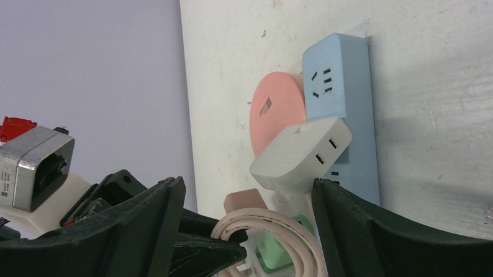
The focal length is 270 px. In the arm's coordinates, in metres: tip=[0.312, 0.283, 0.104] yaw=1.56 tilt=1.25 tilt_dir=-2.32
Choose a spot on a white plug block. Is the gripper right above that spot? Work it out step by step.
White plug block: at (299, 155)
Where the gripper would land: (277, 177)
Error right in the picture ≈ 0.003 m
Error up in the picture ≈ 0.012 m
Picture right, in the arm's axes = (cos(yaw), sin(yaw)) = (cos(1.56), sin(1.56)) = (0.011, 1.000)
Picture up, in the arm's axes = (-sin(yaw), cos(yaw)) = (-1.000, 0.011)
Move = error right × picture right + error up × picture up = 0.003 × (0.011, 1.000) + 0.012 × (-1.000, 0.011) = (-0.012, 0.003) m
Goal = tip + move = (0.312, 0.283) + (-0.012, 0.003) = (0.300, 0.286) m
Length of the move = √((-0.012)² + 0.003²) = 0.012 m
Lined up (within 0.02 m)? 0.012 < 0.02, so yes
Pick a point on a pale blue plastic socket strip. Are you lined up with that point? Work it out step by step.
Pale blue plastic socket strip: at (336, 60)
Where the gripper would land: (277, 177)
Error right in the picture ≈ -0.008 m, ignoring height (the point only appears right of the landing spot because of the viewpoint)
Error up in the picture ≈ 0.069 m
Picture right, in the arm's axes = (cos(yaw), sin(yaw)) = (cos(1.56), sin(1.56)) = (0.011, 1.000)
Picture up, in the arm's axes = (-sin(yaw), cos(yaw)) = (-1.000, 0.011)
Move = error right × picture right + error up × picture up = -0.008 × (0.011, 1.000) + 0.069 × (-1.000, 0.011) = (-0.069, -0.007) m
Goal = tip + move = (0.312, 0.283) + (-0.069, -0.007) = (0.243, 0.276) m
Length of the move = √((-0.069)² + (-0.007)²) = 0.069 m
Lined up (within 0.02 m)? 0.069 ≥ 0.02, so no
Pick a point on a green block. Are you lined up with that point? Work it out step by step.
Green block: at (271, 253)
Where the gripper would land: (277, 177)
Error right in the picture ≈ -0.037 m
Error up in the picture ≈ -0.073 m
Picture right, in the arm's axes = (cos(yaw), sin(yaw)) = (cos(1.56), sin(1.56)) = (0.011, 1.000)
Picture up, in the arm's axes = (-sin(yaw), cos(yaw)) = (-1.000, 0.011)
Move = error right × picture right + error up × picture up = -0.037 × (0.011, 1.000) + (-0.073) × (-1.000, 0.011) = (0.073, -0.038) m
Goal = tip + move = (0.312, 0.283) + (0.073, -0.038) = (0.385, 0.245) m
Length of the move = √(0.073² + (-0.038)²) = 0.082 m
Lined up (within 0.02 m)? 0.082 ≥ 0.02, so no
